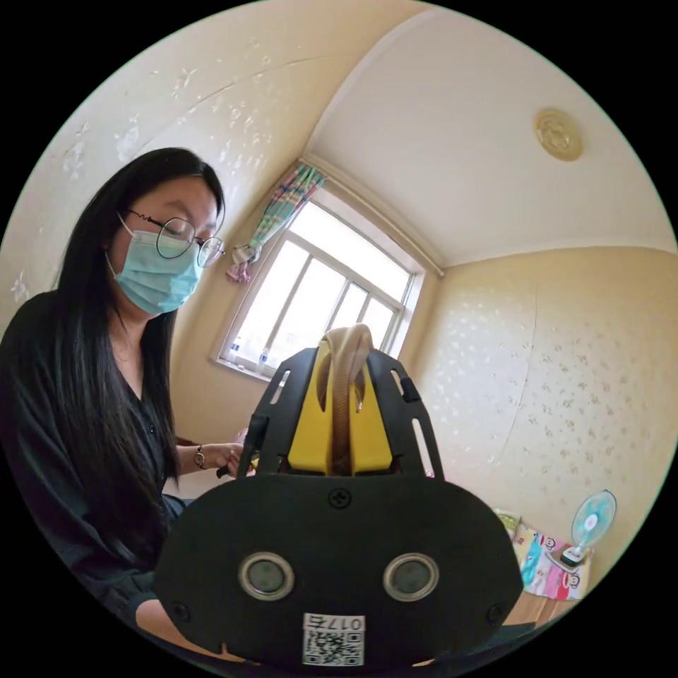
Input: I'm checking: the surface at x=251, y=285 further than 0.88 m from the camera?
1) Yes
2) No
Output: 1
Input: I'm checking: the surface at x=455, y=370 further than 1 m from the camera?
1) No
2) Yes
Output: 2
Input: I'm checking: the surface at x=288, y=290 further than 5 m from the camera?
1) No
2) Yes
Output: 1
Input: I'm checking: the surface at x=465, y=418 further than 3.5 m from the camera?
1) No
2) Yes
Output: 1
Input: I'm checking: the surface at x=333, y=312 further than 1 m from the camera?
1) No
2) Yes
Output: 2
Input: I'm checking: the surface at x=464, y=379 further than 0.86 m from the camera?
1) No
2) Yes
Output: 2
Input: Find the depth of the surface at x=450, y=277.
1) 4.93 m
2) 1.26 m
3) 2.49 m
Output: 3
